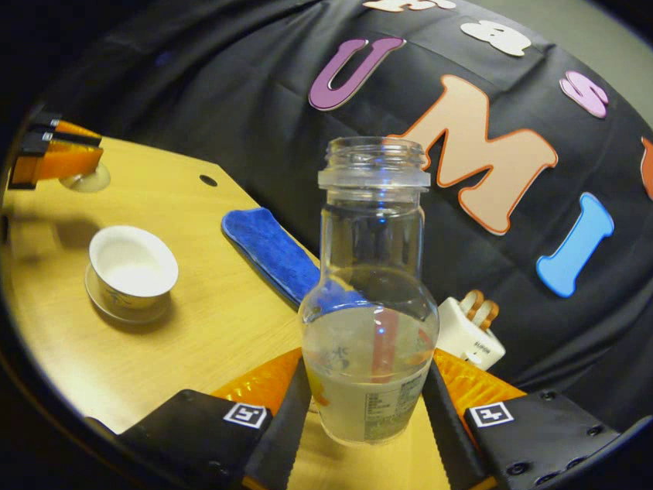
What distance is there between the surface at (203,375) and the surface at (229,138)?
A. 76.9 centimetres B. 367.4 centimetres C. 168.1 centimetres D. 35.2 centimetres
A. 76.9 centimetres
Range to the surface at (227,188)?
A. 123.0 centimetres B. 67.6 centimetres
B. 67.6 centimetres
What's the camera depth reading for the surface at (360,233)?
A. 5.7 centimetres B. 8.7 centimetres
B. 8.7 centimetres
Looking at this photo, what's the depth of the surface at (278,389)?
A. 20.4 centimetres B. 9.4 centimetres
B. 9.4 centimetres
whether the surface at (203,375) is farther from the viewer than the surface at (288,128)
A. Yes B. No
B. No
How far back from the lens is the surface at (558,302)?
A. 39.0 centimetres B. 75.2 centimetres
A. 39.0 centimetres
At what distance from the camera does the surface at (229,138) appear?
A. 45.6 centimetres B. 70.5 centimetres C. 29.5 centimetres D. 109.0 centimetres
B. 70.5 centimetres
